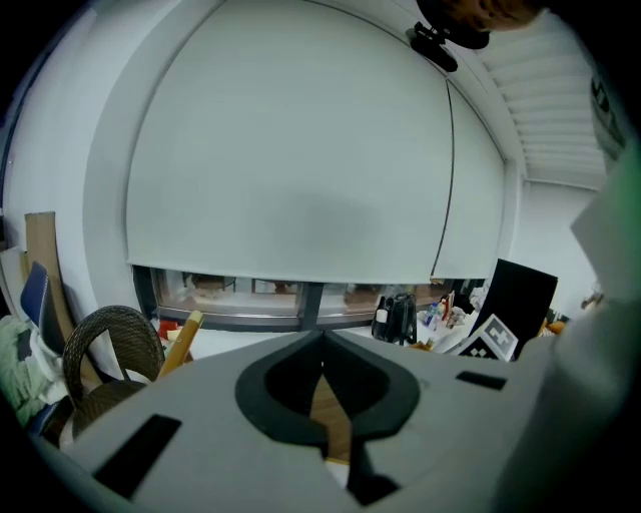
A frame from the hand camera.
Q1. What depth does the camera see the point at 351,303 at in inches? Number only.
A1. 46.1

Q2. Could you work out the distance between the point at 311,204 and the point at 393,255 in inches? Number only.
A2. 20.1

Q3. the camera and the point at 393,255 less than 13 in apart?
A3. No

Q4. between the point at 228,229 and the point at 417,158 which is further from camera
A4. point at 417,158

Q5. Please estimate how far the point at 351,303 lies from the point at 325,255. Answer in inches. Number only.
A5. 26.7

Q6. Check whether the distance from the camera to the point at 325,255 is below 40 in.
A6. Yes

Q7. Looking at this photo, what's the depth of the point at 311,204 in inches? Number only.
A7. 22.9

